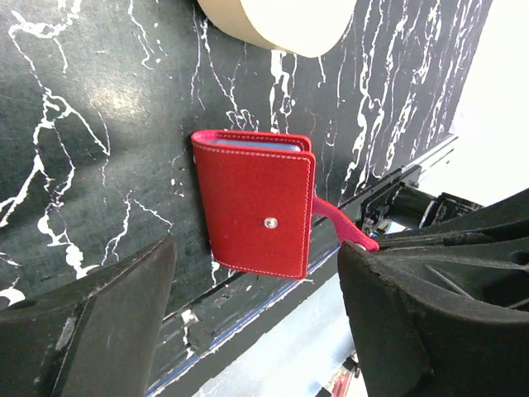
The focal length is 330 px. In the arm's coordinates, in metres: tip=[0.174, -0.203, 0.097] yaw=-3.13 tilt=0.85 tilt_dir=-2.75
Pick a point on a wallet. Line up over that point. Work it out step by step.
Wallet: pixel (256, 175)
Spot straight below the gripper: (156, 178)
Offset right in the picture ≈ 0.042 m
Offset up in the picture ≈ 0.003 m
Picture right, in the arm's axes = (cos(yaw), sin(yaw)) = (cos(-3.13), sin(-3.13)) = (-1.000, -0.012)
Picture up, in the arm's axes = (-sin(yaw), cos(yaw)) = (0.012, -1.000)
Move = offset right × picture right + offset up × picture up = 0.042 × (-1.000, -0.012) + 0.003 × (0.012, -1.000) = (-0.042, -0.004) m
New position = tip + move = (0.174, -0.203) + (-0.042, -0.004) = (0.132, -0.207) m
Length of the move = √((-0.042)² + (-0.004)²) = 0.042 m
Lined up before the move (within 0.02 m)? 0.042 ≥ 0.02, so no
